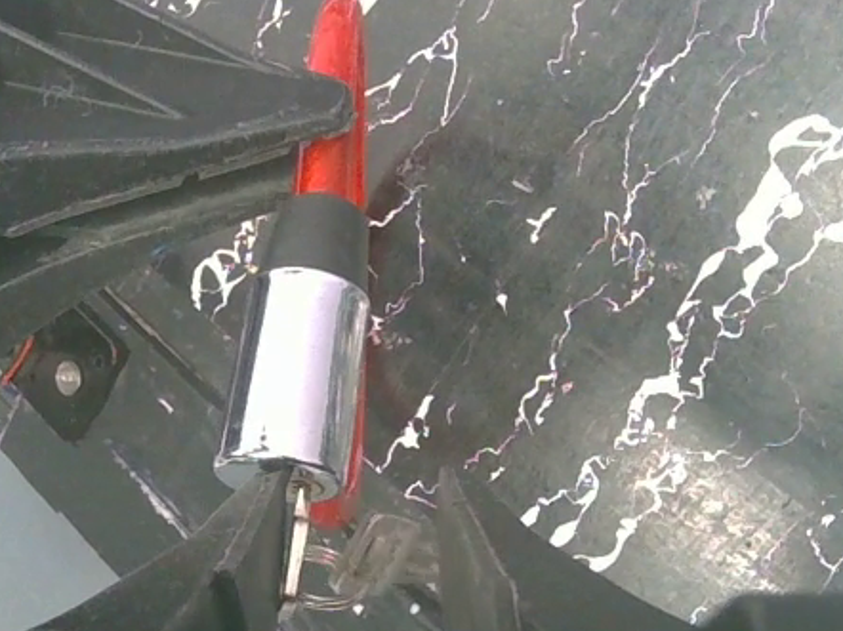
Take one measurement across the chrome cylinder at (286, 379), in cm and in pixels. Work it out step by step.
True size ≈ 2.3 cm
Opposite edges: (235, 371), (358, 392)
Apparent size = √((358 − 235)² + (392 − 371)²) = 125 px
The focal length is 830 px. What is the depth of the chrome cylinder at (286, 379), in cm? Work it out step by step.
Depth = focal length × true size / apparent size = 830 × 2.3 / 125 = 15.3 cm
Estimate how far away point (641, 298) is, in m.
0.318
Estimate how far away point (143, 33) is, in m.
0.186
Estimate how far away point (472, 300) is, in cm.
35.2
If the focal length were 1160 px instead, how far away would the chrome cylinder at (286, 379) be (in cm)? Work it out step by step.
Depth = focal length × true size / apparent size = 1160 × 2.3 / 125 = 21.3 cm
